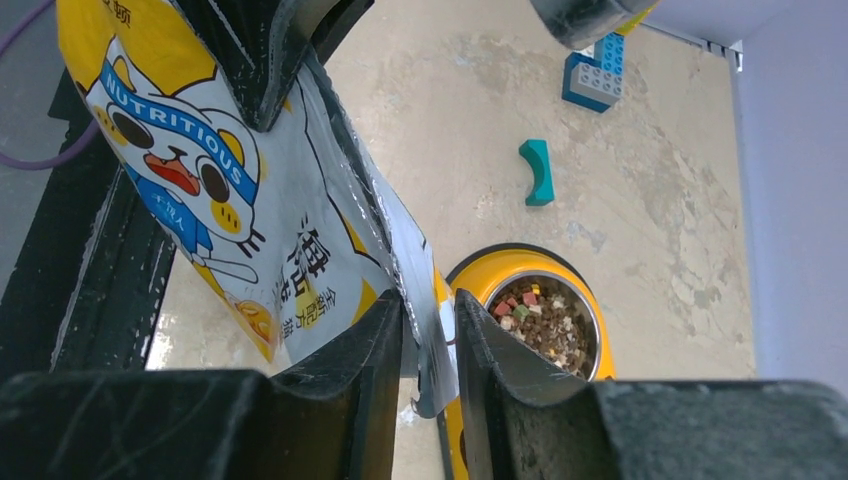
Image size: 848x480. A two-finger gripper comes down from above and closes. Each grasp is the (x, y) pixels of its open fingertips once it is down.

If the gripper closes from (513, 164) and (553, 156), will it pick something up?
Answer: Yes

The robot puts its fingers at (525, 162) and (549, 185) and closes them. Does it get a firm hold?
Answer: No

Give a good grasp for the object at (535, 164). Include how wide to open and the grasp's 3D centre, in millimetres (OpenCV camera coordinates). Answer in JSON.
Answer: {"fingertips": [[518, 169], [552, 167]], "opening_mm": 48, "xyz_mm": [125, -93, 524]}

